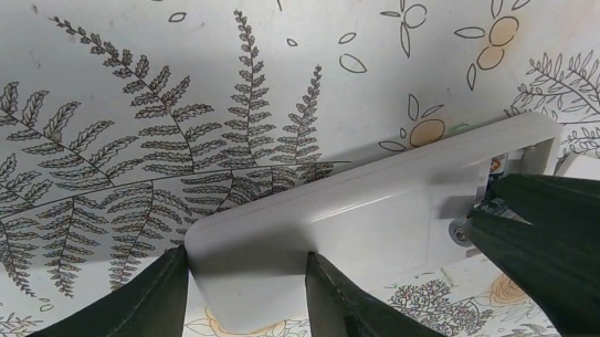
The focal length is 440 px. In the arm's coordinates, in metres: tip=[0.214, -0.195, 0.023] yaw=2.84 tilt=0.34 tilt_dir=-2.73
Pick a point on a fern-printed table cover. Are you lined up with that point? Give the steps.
Fern-printed table cover: at (111, 94)
Going straight down, the gripper lands at: (247, 261)
Error right in the image ≈ -0.034 m
Error up in the image ≈ 0.060 m
Image right, in the arm's axes = (cos(yaw), sin(yaw)) = (cos(2.84), sin(2.84)) = (-0.955, 0.297)
Image up, in the arm's axes = (-sin(yaw), cos(yaw)) = (-0.297, -0.955)
Move = error right · image right + error up · image up = -0.034 · (-0.955, 0.297) + 0.060 · (-0.297, -0.955) = (0.015, -0.067) m
Goal = tip + move = (0.214, -0.195) + (0.015, -0.067) = (0.229, -0.262) m
Length of the move = √(0.015² + (-0.067)²) = 0.069 m
Lined up (within 0.02 m)? 0.069 ≥ 0.02, so no
